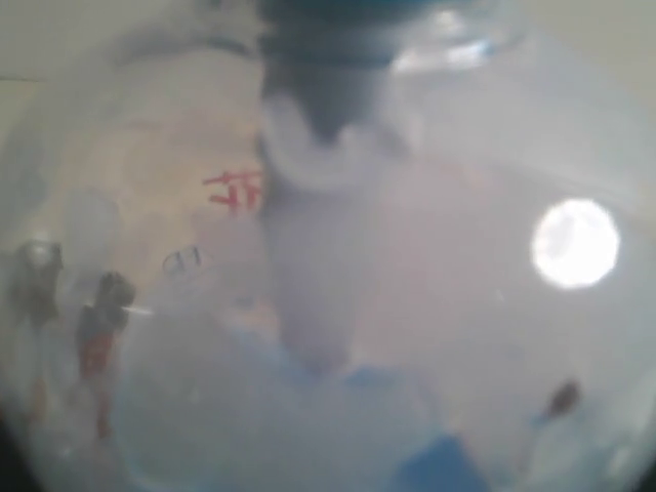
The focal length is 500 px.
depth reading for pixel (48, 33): 45.2 centimetres
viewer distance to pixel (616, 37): 42.7 centimetres
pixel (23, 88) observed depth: 45.9 centimetres
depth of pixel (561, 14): 42.0 centimetres
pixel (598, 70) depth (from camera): 44.2 centimetres
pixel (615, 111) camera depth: 43.0 centimetres
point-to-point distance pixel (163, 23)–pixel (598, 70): 37.6 centimetres
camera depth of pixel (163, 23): 43.2 centimetres
